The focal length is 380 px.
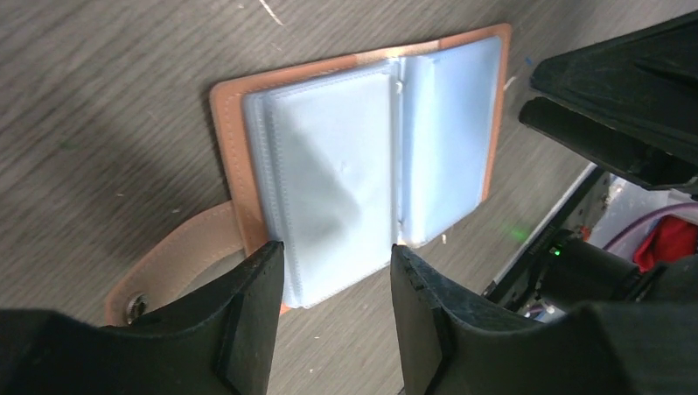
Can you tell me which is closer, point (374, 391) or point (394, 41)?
point (394, 41)

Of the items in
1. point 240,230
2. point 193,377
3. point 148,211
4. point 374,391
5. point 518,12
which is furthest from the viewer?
point 374,391

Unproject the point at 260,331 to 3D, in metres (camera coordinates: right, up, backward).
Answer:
(-0.025, -0.037, -0.104)

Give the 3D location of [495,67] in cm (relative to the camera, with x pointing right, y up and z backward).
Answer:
(7.4, 6.5, -19.2)

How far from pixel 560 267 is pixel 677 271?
7.3 cm

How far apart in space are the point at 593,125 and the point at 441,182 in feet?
0.309

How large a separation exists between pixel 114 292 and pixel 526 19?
229 mm

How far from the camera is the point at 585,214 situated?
353 millimetres

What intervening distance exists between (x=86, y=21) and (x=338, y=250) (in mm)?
115

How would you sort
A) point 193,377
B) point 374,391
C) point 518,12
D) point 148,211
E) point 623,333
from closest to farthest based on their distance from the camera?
1. point 623,333
2. point 193,377
3. point 148,211
4. point 518,12
5. point 374,391

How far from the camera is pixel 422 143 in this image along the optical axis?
0.177 m

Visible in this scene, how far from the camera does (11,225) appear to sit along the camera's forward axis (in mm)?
100

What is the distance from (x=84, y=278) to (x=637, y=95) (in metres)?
0.207

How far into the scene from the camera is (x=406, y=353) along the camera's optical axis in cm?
11.1

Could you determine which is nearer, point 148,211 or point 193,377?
point 193,377

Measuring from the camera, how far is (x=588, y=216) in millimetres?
360

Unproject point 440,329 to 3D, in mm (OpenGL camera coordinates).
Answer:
(18, -26, -74)

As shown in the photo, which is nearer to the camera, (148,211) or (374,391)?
(148,211)

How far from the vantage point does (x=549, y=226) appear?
32.9cm

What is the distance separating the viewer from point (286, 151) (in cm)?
13.1

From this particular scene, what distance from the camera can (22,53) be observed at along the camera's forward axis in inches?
3.50

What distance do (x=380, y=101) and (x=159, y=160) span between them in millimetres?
84

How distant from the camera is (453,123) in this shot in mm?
185
